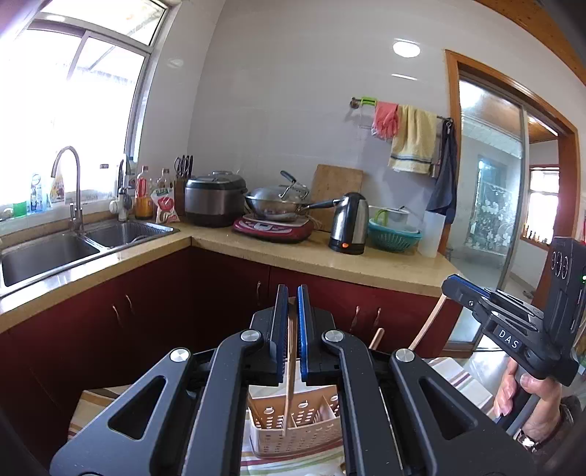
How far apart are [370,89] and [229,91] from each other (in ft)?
2.987

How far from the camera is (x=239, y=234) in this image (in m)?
0.923

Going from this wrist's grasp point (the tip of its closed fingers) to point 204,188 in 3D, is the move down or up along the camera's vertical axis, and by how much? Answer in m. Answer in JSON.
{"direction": "up", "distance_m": 0.244}

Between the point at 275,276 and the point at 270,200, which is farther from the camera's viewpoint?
the point at 270,200

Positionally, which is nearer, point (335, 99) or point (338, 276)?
point (338, 276)

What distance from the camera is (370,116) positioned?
3.467 feet

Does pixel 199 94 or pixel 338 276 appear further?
pixel 199 94

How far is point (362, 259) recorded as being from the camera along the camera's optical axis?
808 mm

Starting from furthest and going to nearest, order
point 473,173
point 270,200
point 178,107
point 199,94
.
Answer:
1. point 199,94
2. point 178,107
3. point 473,173
4. point 270,200

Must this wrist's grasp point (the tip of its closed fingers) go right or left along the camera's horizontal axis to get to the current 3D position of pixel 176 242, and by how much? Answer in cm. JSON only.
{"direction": "left", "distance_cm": 42.9}

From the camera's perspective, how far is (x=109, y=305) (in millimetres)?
463

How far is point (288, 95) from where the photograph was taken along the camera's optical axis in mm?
1158

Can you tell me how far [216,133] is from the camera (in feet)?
4.388

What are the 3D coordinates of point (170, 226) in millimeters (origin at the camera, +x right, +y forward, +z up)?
(-549, 906, 46)

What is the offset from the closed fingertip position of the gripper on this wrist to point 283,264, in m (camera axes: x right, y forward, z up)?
(-0.032, 0.609, -0.057)

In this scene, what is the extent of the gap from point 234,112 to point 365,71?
86.0 centimetres

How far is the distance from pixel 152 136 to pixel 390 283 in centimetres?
145.2

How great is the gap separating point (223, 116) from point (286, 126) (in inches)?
18.04

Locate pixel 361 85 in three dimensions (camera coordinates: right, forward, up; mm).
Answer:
(387, 1027, 852)

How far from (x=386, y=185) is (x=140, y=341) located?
4.356ft

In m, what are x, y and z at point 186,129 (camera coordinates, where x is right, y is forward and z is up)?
(-0.762, 1.347, 0.762)

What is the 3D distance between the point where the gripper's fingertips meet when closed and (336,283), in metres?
0.605

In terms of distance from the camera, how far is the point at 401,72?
36.76 inches

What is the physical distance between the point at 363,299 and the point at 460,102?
1.268 metres

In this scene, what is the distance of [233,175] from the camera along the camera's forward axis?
1075 mm

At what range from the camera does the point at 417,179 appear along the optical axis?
41.79 inches

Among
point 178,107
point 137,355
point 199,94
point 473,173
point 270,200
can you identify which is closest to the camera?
point 137,355
